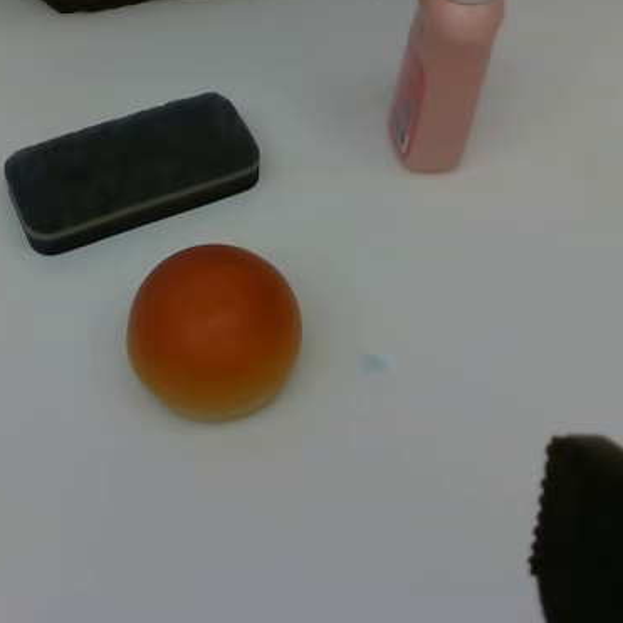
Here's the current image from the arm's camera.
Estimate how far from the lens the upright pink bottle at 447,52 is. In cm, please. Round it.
42 centimetres
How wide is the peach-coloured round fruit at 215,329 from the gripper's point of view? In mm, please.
68 millimetres
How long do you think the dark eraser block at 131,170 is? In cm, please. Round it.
11 centimetres
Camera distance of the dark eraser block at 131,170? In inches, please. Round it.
18 inches
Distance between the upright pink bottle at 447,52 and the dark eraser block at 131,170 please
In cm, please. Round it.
15 centimetres
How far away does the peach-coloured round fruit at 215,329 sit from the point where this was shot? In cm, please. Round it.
38 centimetres
